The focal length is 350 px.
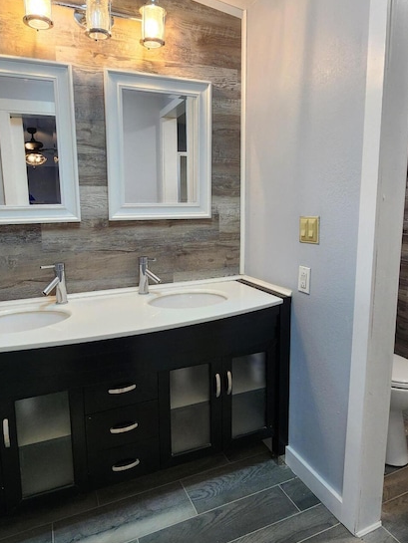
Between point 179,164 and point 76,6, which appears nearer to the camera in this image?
point 76,6

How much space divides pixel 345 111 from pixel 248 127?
2.17ft

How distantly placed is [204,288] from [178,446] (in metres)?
0.74

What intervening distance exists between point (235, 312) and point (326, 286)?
0.38 metres

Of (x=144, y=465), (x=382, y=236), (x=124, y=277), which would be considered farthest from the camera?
(x=124, y=277)

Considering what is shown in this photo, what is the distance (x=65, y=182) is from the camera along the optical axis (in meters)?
1.55

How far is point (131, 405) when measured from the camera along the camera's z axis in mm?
1394

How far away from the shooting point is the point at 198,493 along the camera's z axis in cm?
161

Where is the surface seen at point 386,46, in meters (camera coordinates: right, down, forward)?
(0.57, -0.71, 1.11)

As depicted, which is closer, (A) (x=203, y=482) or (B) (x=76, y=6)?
(B) (x=76, y=6)

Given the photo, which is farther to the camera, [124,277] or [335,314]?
[124,277]

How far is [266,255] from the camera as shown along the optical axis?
6.02ft

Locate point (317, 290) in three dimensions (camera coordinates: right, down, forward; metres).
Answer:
(0.47, 0.08, 1.52)

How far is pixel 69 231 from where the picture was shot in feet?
5.29

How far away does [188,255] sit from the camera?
74.6 inches

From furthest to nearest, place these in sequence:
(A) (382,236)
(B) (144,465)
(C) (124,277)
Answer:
(C) (124,277)
(B) (144,465)
(A) (382,236)

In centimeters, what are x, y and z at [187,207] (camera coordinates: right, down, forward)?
(-9, -34, 182)

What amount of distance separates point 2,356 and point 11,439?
33 centimetres

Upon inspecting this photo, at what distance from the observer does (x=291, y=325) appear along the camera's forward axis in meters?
1.68

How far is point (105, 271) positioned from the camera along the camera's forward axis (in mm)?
1716

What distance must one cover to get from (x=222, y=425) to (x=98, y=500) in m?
0.63

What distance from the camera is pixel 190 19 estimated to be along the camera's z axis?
169cm

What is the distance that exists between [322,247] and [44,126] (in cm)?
131
